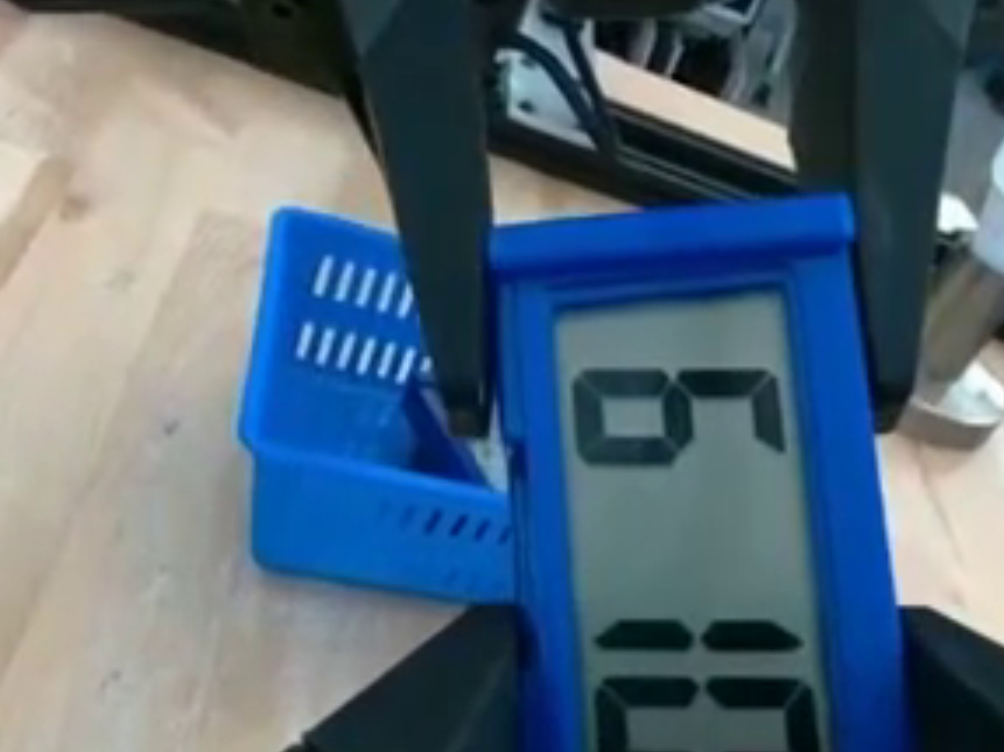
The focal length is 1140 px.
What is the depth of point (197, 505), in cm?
33.0
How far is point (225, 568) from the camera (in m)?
0.32
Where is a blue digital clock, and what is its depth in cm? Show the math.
Location: (715, 746)
Opposite edges: (518, 572), (887, 543)
Size in pixels = √((887 − 518)² + (572 − 543)²) = 370 px
True size ≈ 3.3 cm
Depth = focal length × true size / size in pixels = 1140 × 3.3 / 370 = 10.2 cm
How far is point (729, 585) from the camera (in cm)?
10.1
